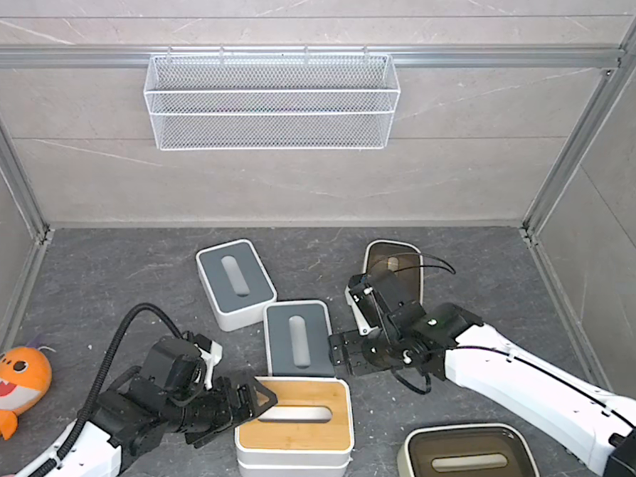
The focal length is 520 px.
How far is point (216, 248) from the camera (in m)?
1.112
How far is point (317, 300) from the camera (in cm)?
102.5
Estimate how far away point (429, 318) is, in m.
0.617
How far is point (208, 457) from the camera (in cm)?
88.3
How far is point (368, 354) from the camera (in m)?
0.749
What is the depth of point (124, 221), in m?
1.270
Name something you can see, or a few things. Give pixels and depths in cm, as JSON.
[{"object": "brown lid tissue box front", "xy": [442, 471], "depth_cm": 81.3}]
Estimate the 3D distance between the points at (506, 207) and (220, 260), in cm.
70.8
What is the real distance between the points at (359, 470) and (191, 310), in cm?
45.3
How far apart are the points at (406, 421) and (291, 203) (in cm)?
55.7
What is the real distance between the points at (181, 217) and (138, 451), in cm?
76.4
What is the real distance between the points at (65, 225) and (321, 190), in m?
0.623
